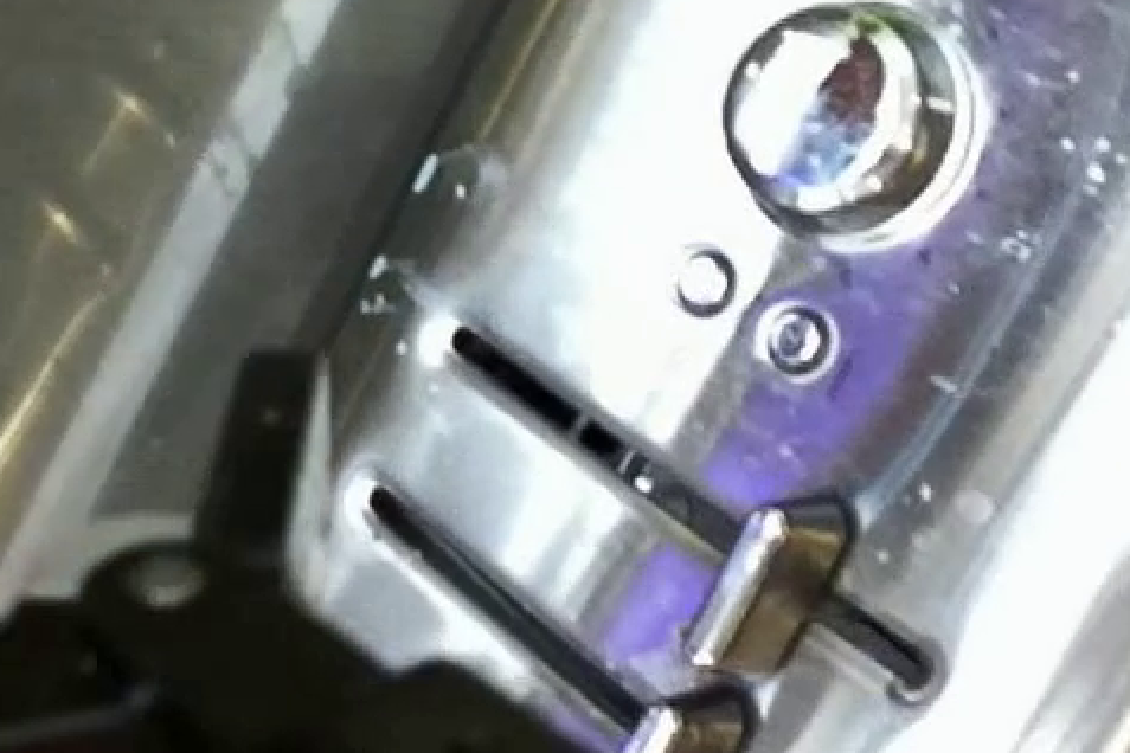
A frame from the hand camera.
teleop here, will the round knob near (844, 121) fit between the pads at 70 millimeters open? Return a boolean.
True
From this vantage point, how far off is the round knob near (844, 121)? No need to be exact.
Around 0.26 meters.
